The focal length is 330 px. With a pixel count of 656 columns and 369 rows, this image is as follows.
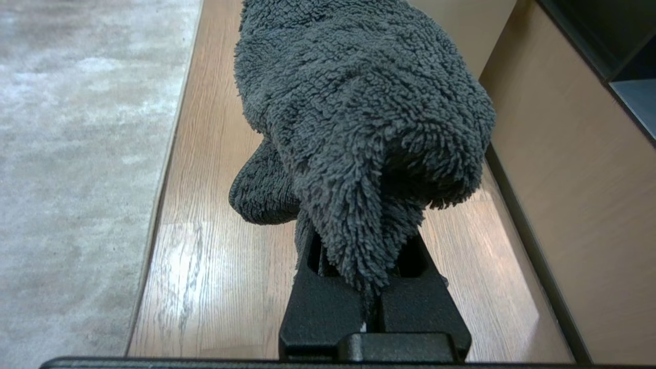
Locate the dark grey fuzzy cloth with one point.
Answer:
[359, 102]

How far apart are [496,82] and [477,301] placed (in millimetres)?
567

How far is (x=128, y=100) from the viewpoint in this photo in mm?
1049

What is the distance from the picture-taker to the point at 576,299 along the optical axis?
0.662 m

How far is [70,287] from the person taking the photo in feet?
2.377

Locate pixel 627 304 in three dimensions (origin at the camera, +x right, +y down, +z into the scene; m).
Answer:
(0.514, 0.210, 0.556)

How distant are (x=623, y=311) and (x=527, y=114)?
0.441 meters

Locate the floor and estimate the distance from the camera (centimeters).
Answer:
(216, 255), 77.9 centimeters

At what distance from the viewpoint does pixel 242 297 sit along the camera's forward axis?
728mm

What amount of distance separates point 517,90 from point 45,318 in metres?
1.180

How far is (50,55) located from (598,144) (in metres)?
1.619

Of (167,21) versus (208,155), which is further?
(167,21)

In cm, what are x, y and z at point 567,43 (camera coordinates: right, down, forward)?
(47.1, -27.2, 64.2)

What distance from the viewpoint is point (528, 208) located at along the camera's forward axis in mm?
797

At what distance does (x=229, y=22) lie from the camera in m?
1.309

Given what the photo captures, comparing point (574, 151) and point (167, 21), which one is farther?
point (167, 21)

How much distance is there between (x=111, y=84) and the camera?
3.564ft

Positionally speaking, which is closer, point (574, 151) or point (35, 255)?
point (574, 151)

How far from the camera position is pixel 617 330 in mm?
572
